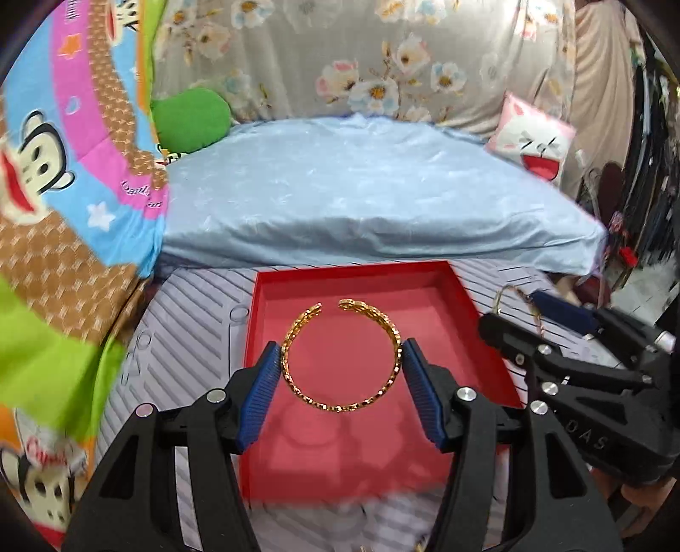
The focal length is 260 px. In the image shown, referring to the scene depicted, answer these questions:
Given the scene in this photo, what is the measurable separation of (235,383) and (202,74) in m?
1.184

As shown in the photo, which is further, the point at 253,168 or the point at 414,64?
the point at 414,64

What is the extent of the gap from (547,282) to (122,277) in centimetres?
70.6

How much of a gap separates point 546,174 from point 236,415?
4.024 ft

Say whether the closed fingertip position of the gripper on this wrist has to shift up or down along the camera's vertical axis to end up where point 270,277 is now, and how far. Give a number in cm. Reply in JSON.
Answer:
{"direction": "up", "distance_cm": 3.3}

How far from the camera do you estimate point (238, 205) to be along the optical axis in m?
0.436

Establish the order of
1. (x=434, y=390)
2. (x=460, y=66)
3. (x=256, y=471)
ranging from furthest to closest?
(x=460, y=66) → (x=256, y=471) → (x=434, y=390)

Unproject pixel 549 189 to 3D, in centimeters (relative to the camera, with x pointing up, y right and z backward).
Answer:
(32.7, 78.7, -70.3)

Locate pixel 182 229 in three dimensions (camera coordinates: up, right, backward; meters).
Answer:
(0.081, -0.271, -0.388)

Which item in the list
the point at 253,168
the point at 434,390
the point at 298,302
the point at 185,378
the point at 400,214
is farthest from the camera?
the point at 253,168

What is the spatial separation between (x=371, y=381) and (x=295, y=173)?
1.537 ft

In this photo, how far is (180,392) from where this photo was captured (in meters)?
0.224

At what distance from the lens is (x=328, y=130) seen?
2.812 ft

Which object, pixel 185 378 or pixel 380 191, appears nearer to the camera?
pixel 185 378

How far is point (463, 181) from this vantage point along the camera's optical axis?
58.2 cm

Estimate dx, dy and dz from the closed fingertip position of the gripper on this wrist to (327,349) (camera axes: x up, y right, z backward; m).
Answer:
(-0.044, -0.013, -0.146)

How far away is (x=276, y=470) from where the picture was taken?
17.8 centimetres

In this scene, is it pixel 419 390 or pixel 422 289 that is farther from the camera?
pixel 422 289

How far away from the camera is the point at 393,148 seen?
2.446 ft

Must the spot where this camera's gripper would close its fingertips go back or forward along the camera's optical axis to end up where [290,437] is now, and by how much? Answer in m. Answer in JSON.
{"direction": "forward", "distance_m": 0.072}

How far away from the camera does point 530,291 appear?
34.6 cm

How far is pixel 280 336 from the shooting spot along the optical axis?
11.26 inches

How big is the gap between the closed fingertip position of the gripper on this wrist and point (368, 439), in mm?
138

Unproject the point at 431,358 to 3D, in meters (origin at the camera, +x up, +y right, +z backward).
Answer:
(-0.091, 0.102, -0.268)

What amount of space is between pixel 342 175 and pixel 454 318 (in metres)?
0.393

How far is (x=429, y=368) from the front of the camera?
8.9 cm

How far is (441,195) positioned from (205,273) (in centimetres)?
47.4
